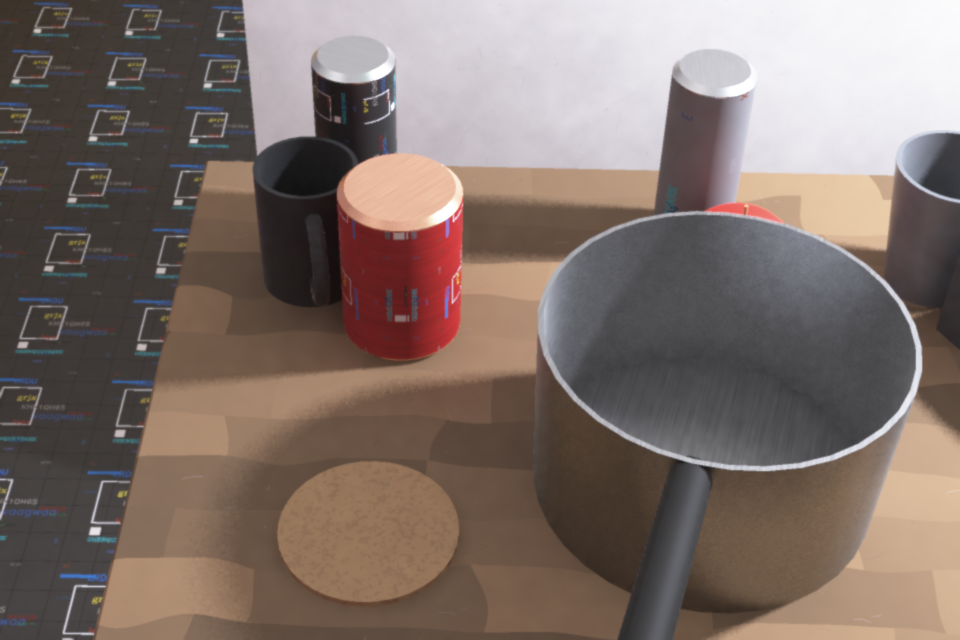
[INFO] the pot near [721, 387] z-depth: 89.9 cm
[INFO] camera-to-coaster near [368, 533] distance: 80.8 cm
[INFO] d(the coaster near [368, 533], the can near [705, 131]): 33.2 cm
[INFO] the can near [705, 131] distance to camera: 92.7 cm
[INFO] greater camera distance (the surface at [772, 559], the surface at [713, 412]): The surface at [713, 412]
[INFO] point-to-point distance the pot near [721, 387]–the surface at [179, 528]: 33.3 cm
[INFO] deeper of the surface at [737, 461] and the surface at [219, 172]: The surface at [219, 172]
